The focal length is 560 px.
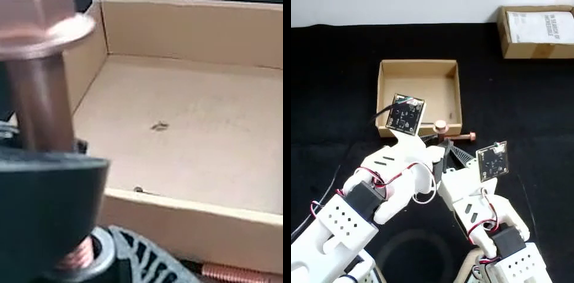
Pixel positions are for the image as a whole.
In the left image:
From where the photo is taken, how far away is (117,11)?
1.204 ft

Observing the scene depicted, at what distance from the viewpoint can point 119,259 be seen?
11.9 cm

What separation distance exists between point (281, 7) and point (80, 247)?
0.259 m

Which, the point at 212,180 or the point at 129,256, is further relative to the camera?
the point at 212,180

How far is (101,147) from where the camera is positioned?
340mm

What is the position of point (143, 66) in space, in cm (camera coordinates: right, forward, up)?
(0.1, 38.9, 5.1)

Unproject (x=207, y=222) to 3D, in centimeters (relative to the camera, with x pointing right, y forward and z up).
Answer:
(2.8, 24.3, -3.5)

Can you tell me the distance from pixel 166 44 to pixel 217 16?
1.63 inches

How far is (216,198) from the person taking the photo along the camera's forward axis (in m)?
0.299

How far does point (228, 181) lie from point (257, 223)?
72 mm

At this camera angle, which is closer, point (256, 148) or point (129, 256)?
point (129, 256)

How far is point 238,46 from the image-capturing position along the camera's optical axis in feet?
1.177

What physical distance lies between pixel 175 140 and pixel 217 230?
101mm

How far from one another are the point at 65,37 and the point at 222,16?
0.894 ft

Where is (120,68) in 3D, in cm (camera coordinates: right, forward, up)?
(-1.4, 39.3, 5.1)

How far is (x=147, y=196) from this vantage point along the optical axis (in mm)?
250

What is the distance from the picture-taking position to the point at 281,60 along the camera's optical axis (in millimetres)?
356

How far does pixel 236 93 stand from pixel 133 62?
0.260ft

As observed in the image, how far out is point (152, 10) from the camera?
36.0cm

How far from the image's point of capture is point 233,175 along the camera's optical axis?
12.15 inches
